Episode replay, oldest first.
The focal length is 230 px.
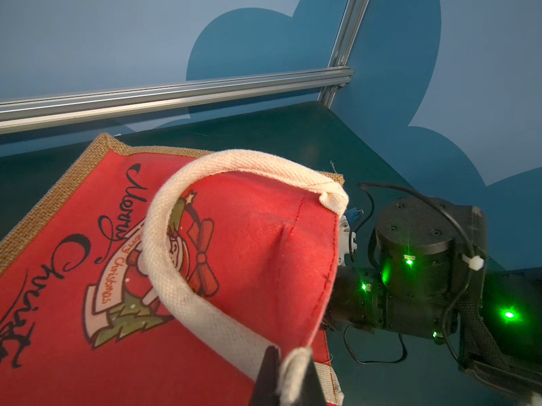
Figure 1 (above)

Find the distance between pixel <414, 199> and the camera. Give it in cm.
17.8 cm.
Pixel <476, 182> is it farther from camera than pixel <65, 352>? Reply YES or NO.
YES.
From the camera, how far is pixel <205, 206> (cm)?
17.9 cm.
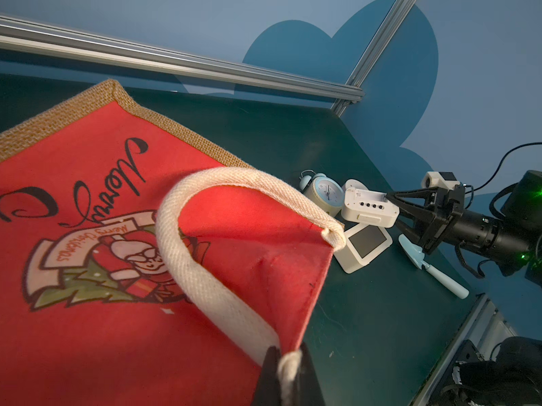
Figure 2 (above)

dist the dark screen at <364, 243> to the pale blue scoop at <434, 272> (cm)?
25.3 cm.
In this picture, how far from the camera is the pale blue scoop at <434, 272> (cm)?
53.3 cm.
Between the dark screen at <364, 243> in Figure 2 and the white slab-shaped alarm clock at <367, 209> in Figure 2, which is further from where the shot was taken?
The dark screen.
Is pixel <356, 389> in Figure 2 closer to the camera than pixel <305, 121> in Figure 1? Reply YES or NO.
YES.
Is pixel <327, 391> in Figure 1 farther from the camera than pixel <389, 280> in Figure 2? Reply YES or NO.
NO.
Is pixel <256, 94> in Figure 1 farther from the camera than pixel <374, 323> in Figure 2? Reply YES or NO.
YES.
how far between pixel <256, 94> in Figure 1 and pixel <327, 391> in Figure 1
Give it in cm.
53.7 cm.
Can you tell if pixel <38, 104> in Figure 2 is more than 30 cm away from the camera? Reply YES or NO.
YES.
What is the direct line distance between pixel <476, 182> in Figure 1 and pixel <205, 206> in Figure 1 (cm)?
56.5 cm.
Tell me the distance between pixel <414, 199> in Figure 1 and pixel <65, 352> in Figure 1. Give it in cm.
28.6 cm.
